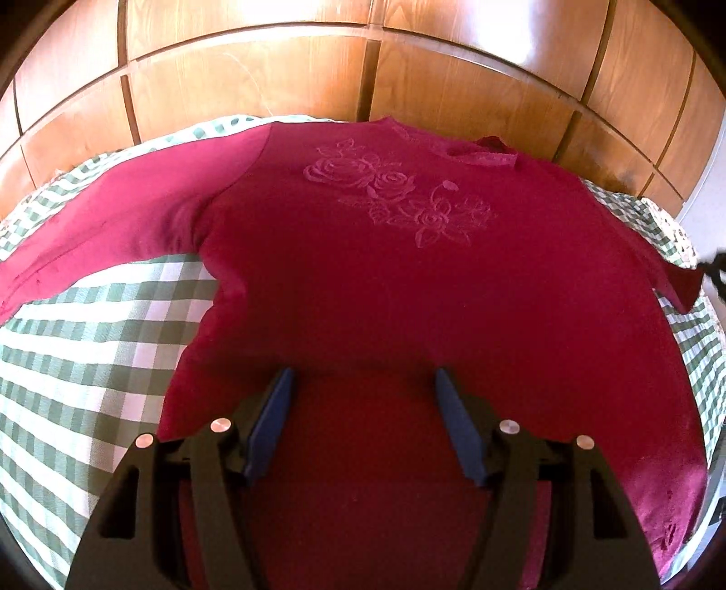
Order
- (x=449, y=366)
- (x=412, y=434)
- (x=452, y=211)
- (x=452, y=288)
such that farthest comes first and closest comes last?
(x=452, y=211) > (x=452, y=288) > (x=449, y=366) > (x=412, y=434)

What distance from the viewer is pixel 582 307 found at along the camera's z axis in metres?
0.153

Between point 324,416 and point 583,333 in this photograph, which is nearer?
point 324,416

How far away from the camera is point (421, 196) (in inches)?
7.41

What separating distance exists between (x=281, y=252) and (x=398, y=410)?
0.097 metres

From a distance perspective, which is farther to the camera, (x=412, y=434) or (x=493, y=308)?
(x=493, y=308)

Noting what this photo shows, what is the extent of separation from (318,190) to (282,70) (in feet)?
0.987

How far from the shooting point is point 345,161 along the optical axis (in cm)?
20.4

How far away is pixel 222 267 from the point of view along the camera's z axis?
5.14 inches

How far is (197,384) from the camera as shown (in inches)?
3.82

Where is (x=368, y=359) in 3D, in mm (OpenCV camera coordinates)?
(3, 24, 118)

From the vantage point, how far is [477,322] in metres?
0.136

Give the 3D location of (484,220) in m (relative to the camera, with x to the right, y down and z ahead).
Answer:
(0.091, -0.060, 0.186)

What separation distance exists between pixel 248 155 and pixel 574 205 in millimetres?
340

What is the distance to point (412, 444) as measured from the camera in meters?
0.096

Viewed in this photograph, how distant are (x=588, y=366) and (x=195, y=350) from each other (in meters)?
0.213

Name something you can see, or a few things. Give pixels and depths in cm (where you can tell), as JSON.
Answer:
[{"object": "green checked cloth", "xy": [90, 345]}, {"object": "wooden panels", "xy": [253, 82], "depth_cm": 30.0}]

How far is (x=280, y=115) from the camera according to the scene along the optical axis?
35.4cm
